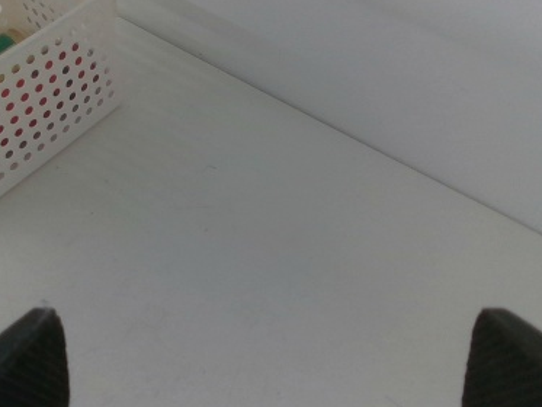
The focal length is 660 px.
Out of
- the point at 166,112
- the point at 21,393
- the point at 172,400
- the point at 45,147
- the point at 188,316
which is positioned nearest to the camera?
the point at 21,393

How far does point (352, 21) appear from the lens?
0.560 meters

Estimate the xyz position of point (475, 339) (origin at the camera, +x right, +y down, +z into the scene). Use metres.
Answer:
(0.035, 0.023, 0.116)

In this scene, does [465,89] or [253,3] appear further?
[253,3]

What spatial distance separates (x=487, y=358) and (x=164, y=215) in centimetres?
48.5

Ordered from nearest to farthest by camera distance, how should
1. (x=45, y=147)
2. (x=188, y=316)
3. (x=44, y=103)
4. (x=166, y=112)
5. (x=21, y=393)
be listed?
1. (x=21, y=393)
2. (x=188, y=316)
3. (x=44, y=103)
4. (x=45, y=147)
5. (x=166, y=112)

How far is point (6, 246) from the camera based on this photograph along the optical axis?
54.8 centimetres

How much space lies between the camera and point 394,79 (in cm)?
57.3

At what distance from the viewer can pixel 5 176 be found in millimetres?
563

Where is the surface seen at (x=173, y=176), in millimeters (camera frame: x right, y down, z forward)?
(-91, -25, 609)

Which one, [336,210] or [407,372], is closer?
[407,372]

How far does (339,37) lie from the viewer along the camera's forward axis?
1.899 feet

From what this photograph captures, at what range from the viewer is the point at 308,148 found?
0.640 metres

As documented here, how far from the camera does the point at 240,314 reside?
0.519 meters

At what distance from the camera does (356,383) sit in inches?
19.25

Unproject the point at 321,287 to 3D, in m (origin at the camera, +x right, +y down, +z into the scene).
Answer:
(0.041, 0.068, 0.539)

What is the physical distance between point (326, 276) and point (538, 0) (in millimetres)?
255

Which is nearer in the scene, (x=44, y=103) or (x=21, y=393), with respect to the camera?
(x=21, y=393)

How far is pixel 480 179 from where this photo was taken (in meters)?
0.589

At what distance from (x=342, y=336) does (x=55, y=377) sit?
1.368ft

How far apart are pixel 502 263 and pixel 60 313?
0.362 meters

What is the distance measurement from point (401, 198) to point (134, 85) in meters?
0.302

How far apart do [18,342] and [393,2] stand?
0.480 meters
